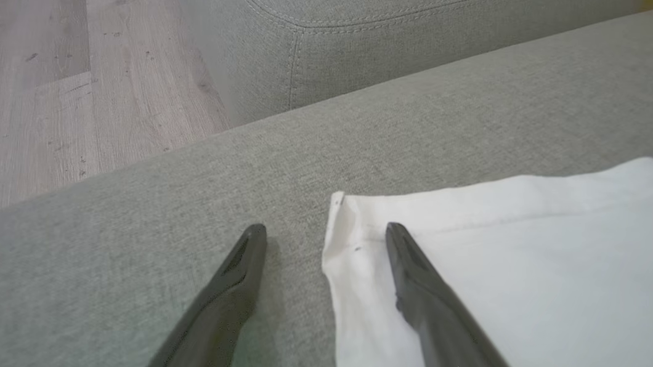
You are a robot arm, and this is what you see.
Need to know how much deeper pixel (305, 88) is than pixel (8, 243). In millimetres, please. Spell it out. One hundred seventy millimetres.
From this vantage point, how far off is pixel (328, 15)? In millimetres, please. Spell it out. Two hundred sixty millimetres.
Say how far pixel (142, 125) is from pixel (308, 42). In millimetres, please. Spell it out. Five hundred twenty-two millimetres.
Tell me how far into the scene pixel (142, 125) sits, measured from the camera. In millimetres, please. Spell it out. Six hundred thirty-one millimetres.
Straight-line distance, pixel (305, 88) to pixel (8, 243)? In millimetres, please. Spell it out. Two hundred twenty-three millimetres.
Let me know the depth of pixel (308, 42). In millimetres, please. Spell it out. Two hundred sixty millimetres.
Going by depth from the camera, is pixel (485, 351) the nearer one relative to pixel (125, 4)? Yes.
